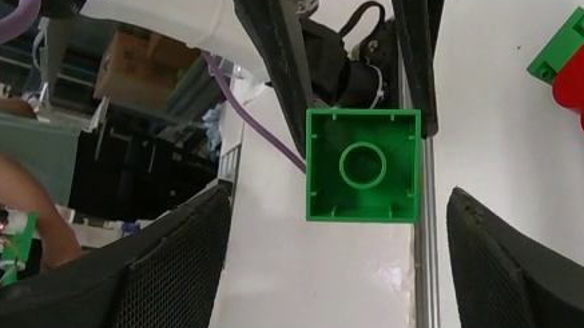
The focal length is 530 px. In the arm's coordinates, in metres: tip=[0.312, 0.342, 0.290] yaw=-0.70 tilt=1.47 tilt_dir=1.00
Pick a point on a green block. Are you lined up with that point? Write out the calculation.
Green block: at (364, 154)
Going straight down, the gripper lands at: (337, 196)
Offset right in the picture ≈ 0.009 m
Offset up in the picture ≈ 0.011 m
Picture right, in the arm's axes = (cos(yaw), sin(yaw)) = (cos(-0.70), sin(-0.70)) = (0.765, -0.644)
Picture up, in the arm's axes = (-sin(yaw), cos(yaw)) = (0.644, 0.765)
Move = offset right * picture right + offset up * picture up = 0.009 * (0.765, -0.644) + 0.011 * (0.644, 0.765) = (0.014, 0.003) m
New position = tip + move = (0.312, 0.342) + (0.014, 0.003) = (0.326, 0.345) m
Length of the move = sqrt(0.014^2 + 0.003^2) = 0.014 m
Lined up (within 0.02 m)? 0.014 < 0.02, so yes
